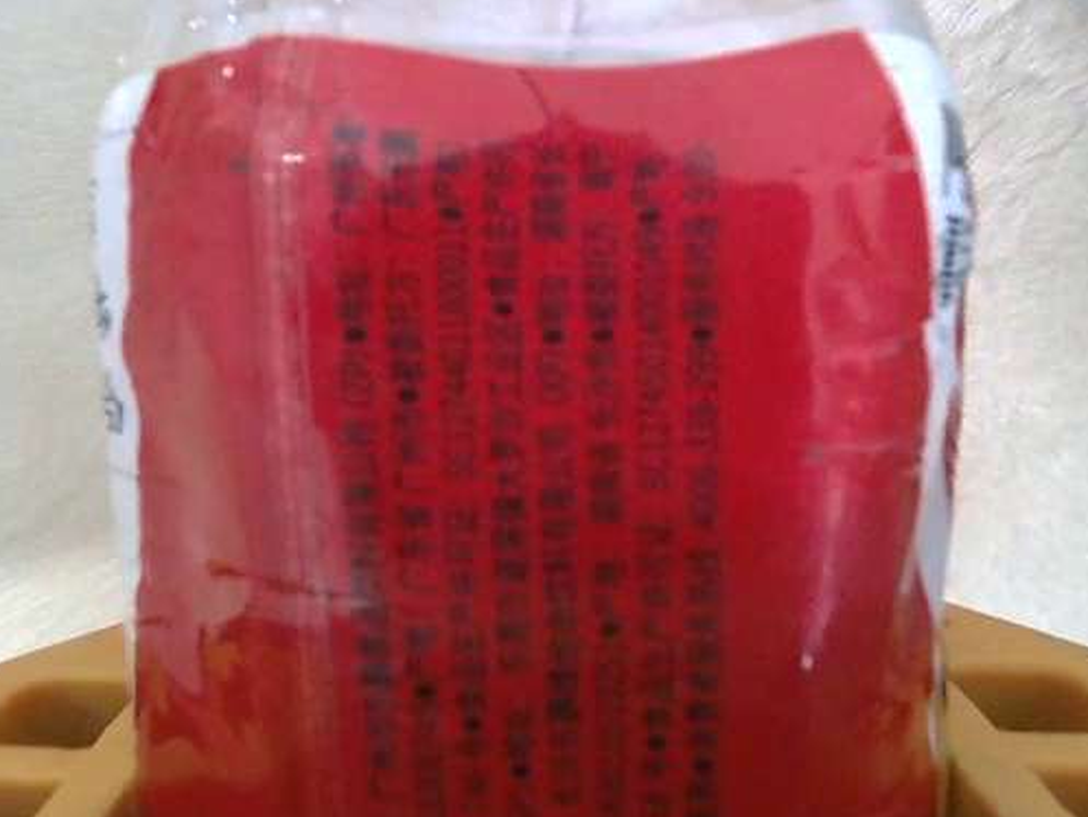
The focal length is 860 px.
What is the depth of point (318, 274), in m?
0.05
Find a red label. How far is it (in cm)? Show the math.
Position in the image: (544, 447)
Opposite edges: (141, 440), (923, 436)
Apparent span = sqrt((923 - 141)^2 + (440 - 436)^2) = 782 px
Actual span ≈ 5.1 cm
Distance = focal length * actual span / apparent span = 860 * 5.1 / 782 = 5.6 cm
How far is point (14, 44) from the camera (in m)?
0.12
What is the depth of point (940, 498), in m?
0.06
